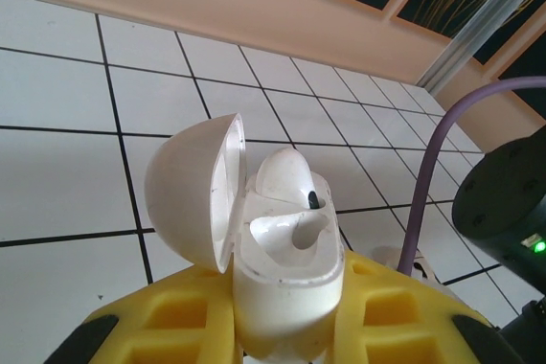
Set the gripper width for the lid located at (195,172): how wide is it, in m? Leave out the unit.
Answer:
0.021
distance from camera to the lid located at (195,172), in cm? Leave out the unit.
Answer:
7.6
